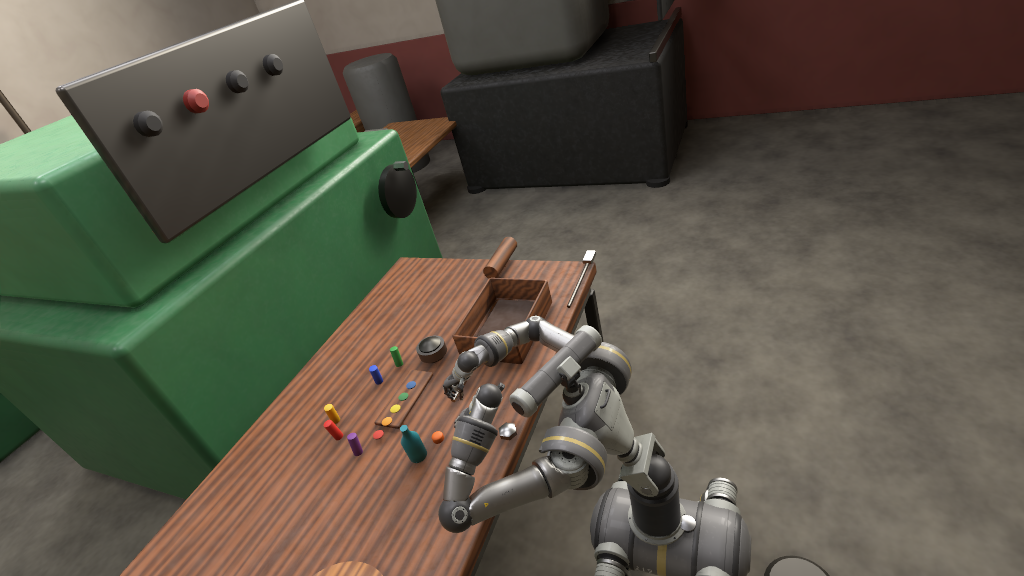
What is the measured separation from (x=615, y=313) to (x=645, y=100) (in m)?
2.02

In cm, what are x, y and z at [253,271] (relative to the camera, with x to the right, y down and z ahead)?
(-132.3, -8.4, 278.8)

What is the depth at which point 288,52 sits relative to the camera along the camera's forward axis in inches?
111.98

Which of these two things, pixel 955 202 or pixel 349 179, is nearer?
pixel 349 179

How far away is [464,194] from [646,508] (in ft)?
14.87

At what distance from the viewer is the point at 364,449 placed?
2077mm

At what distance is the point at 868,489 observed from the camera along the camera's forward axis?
7.799ft

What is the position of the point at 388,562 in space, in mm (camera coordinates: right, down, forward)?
(-381, 847, 1681)

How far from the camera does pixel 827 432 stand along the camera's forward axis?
8.659 feet

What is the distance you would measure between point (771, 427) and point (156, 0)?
7303mm

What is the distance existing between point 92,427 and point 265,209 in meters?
1.50

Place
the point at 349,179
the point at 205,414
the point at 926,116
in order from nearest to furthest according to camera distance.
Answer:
the point at 205,414 < the point at 349,179 < the point at 926,116

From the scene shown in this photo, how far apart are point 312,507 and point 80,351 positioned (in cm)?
131.8

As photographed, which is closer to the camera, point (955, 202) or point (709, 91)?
point (955, 202)

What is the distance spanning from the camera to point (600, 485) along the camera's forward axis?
2685 mm

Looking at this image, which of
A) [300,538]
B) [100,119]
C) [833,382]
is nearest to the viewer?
[300,538]

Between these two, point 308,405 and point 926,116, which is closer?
point 308,405

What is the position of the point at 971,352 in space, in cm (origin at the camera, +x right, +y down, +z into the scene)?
(237.8, 33.4, 281.9)

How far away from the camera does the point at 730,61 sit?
5.57 metres

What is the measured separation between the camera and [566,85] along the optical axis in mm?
4767

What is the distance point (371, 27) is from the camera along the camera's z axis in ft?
22.29

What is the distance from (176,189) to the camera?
2.33 m

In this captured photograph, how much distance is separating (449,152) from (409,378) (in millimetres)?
5125
